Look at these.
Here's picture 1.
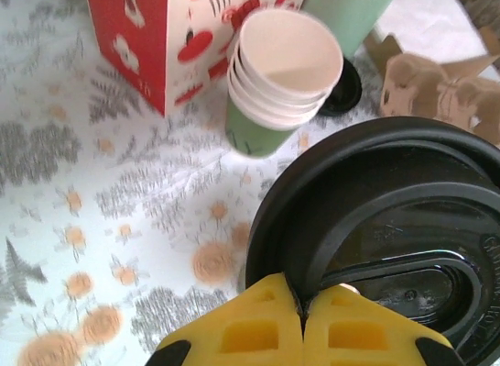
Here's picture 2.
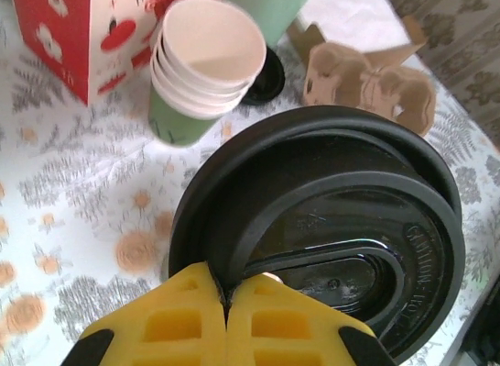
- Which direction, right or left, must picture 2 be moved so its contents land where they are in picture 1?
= right
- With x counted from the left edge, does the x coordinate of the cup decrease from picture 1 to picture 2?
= yes
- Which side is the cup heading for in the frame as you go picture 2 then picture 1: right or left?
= right
